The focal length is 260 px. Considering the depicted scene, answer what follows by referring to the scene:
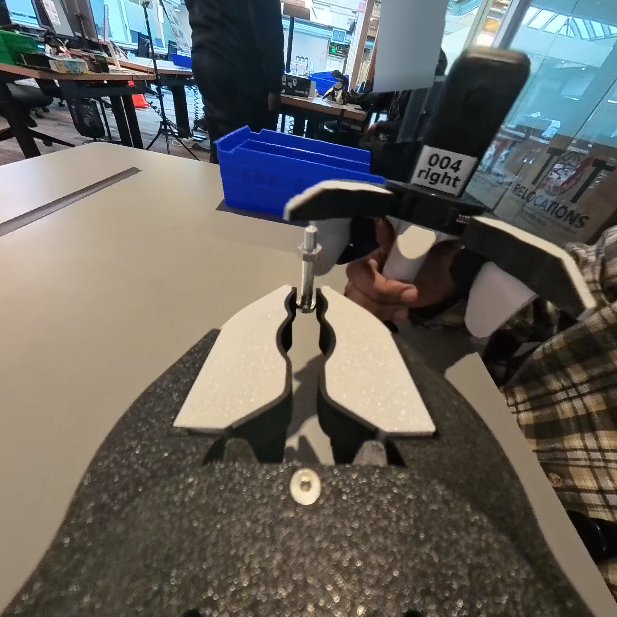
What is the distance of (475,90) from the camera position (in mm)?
162

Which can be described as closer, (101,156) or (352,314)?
(352,314)

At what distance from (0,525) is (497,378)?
479 millimetres

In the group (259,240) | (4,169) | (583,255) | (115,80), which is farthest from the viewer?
(115,80)

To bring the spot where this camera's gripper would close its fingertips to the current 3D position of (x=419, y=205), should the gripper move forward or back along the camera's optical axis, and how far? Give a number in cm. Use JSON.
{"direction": "forward", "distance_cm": 3.5}

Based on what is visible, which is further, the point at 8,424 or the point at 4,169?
the point at 4,169

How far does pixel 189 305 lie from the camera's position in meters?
0.279

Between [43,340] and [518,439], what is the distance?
416 mm

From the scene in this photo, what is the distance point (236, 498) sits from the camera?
4.7cm

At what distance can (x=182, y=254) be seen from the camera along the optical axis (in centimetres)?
34.6

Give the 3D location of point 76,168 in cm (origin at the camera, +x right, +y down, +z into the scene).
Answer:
(-44.7, -27.0, 49.9)

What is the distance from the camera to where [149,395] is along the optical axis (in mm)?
70

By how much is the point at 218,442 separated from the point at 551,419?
373 millimetres

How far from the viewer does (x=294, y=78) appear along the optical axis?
5.086 ft

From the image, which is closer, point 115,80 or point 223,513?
point 223,513

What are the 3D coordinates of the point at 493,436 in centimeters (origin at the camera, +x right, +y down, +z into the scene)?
(4.5, 3.1, 6.3)

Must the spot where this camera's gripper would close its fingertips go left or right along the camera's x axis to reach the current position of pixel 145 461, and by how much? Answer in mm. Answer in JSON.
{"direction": "left", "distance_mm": 35}

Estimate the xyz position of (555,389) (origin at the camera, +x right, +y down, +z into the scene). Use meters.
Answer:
(0.279, 0.091, 0.292)

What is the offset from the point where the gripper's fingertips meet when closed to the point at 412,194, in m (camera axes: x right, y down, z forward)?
(0.072, -0.068, 0.034)

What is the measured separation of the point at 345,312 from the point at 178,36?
5206 mm

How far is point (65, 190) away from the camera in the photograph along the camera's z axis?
0.425 m

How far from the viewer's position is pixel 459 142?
18.4 centimetres

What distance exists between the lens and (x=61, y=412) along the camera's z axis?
0.598 ft

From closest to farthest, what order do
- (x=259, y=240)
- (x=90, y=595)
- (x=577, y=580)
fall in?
(x=90, y=595) < (x=577, y=580) < (x=259, y=240)

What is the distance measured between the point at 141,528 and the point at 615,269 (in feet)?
1.334

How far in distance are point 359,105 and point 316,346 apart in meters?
2.011

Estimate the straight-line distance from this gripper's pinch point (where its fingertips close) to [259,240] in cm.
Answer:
29.2
